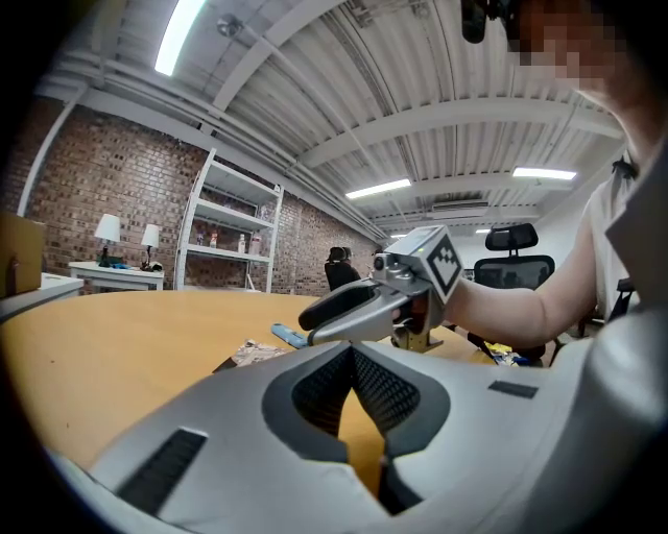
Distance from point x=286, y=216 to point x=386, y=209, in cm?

roughly 310.9 centimetres

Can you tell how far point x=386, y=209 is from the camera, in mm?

roughly 4668 millimetres

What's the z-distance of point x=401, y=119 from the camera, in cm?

roughly 156.9 centimetres

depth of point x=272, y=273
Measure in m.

roughly 2.500 metres

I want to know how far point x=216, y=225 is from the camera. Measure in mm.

roughly 1719 millimetres

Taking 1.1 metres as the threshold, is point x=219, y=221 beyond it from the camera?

yes

